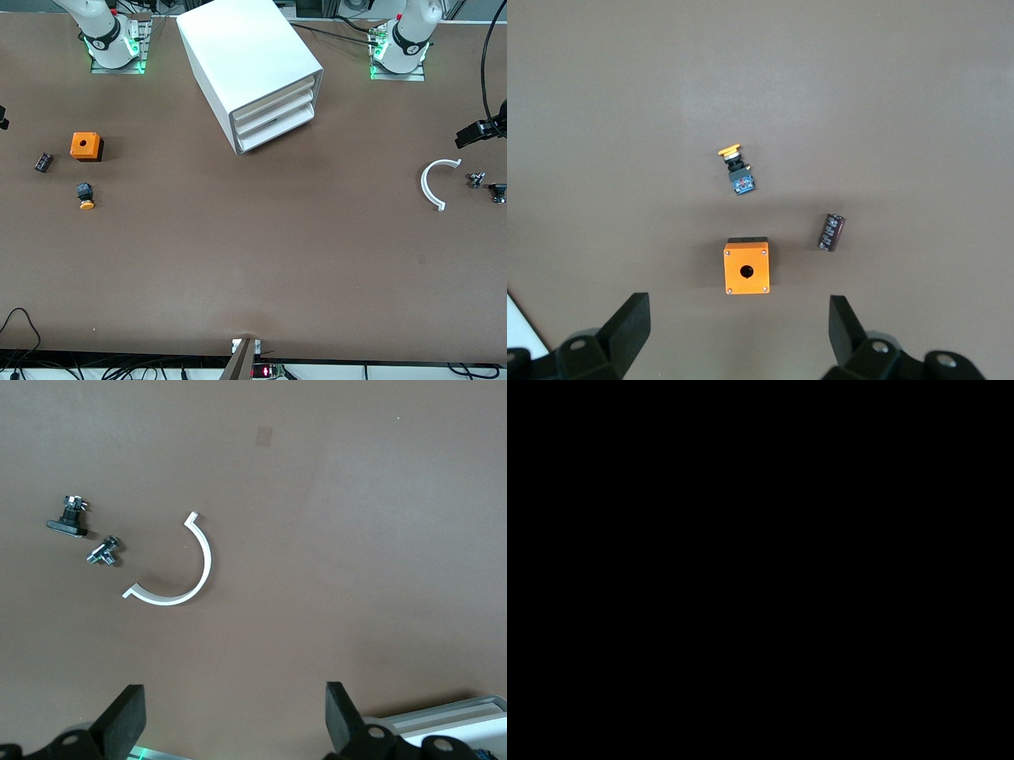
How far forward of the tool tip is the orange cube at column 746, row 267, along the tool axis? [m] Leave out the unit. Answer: 0.335
